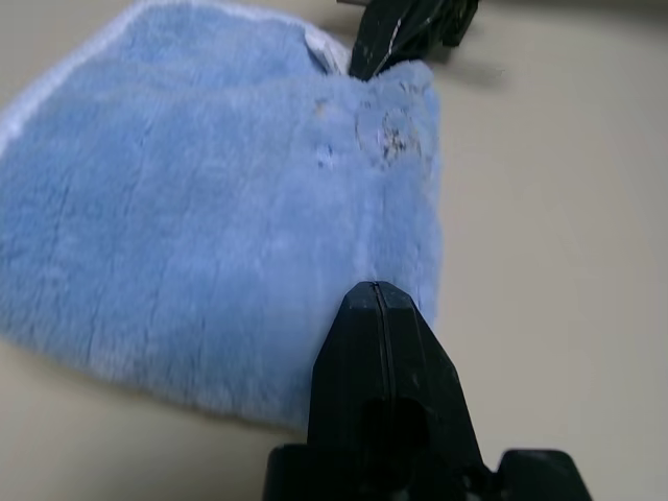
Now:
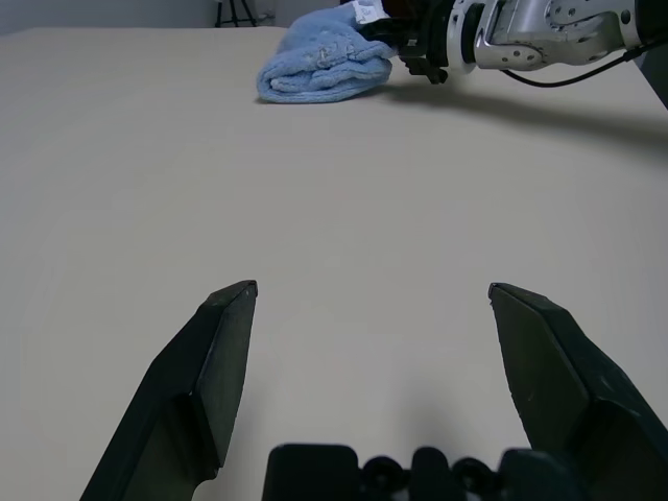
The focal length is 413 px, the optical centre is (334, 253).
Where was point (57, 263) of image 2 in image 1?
out of view
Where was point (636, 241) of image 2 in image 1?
[629, 132]
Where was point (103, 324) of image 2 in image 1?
out of view
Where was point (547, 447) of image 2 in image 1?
on the gripper
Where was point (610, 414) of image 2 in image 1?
on the gripper
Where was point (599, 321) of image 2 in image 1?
[591, 239]
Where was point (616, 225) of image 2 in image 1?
[606, 113]
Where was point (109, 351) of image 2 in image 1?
out of view
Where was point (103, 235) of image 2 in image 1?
out of view
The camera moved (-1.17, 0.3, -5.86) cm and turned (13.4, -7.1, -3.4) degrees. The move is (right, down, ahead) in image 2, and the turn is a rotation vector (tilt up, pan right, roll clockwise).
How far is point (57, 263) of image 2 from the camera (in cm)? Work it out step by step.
In image 1: out of view, so can't triangulate
Depth by eye ≈ 26.3 cm
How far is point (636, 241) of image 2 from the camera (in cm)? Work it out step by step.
In image 1: (629, 132)
Lens distortion: small
With the camera's turn undone = (629, 132) rotated by (-13.4, 7.1, 3.4) degrees = (705, 245)
Parallax in x = 705 − 636 = 69 px
Pixels from centre = 705 − 334 = 371 px
Depth = (focal length × move right − pixels from centre × move ahead) ÷ parallax = (413 × (-1.17) − 371 × (-5.86)) ÷ 69 = (-483.21 − (-2174.06)) ÷ 69 = 1690.85 ÷ 69 = 24.5 cm
